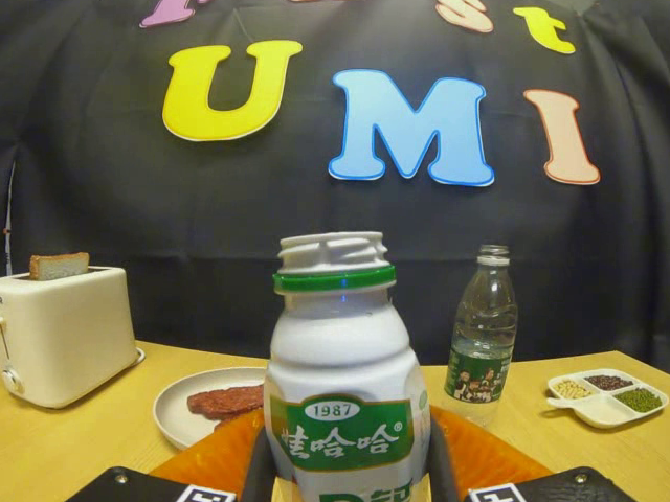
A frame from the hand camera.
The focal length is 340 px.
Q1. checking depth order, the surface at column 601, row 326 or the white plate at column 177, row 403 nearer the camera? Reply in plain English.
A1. Looks like the white plate at column 177, row 403.

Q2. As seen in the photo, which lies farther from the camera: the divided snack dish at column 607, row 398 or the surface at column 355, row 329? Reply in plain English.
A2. The divided snack dish at column 607, row 398, by depth.

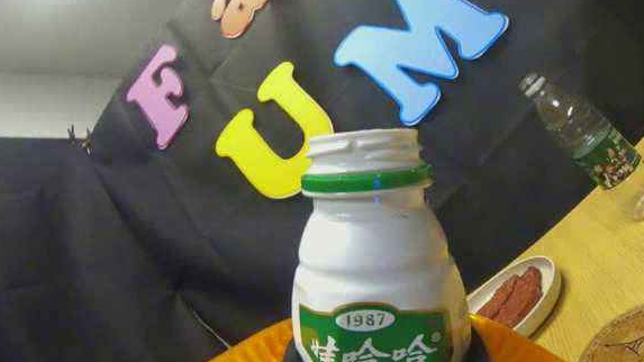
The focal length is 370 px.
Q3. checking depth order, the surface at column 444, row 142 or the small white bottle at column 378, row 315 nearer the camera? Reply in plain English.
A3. Looks like the small white bottle at column 378, row 315.

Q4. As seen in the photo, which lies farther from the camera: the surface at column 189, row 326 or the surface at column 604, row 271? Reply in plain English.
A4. The surface at column 189, row 326, by depth.

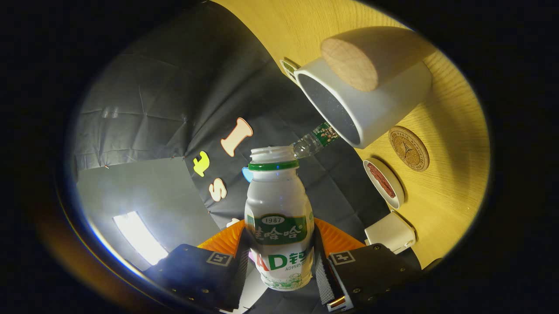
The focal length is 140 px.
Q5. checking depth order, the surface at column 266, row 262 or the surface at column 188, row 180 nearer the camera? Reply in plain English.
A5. Looks like the surface at column 266, row 262.

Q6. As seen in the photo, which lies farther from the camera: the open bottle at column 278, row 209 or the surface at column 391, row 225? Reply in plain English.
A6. The surface at column 391, row 225, by depth.

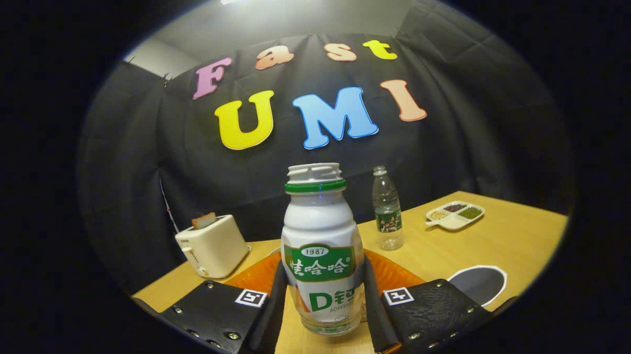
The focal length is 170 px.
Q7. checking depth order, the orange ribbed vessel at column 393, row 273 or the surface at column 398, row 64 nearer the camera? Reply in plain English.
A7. Looks like the orange ribbed vessel at column 393, row 273.

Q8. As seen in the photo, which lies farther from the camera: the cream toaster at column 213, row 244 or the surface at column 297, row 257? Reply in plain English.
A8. The cream toaster at column 213, row 244, by depth.

